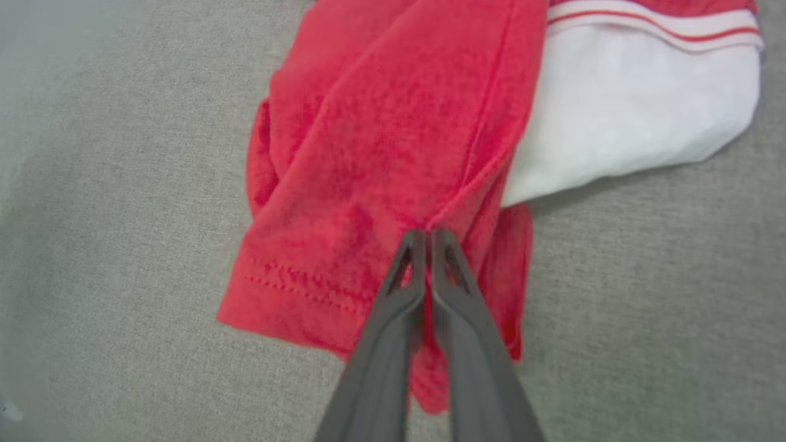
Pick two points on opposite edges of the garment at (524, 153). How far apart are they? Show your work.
Real size ≈ 17.2 cm
Edges: (248, 153), (710, 153)
Size in pixels = 710 − 248 = 462 px
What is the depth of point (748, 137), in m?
0.128
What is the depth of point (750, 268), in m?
0.117
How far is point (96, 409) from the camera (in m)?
0.196
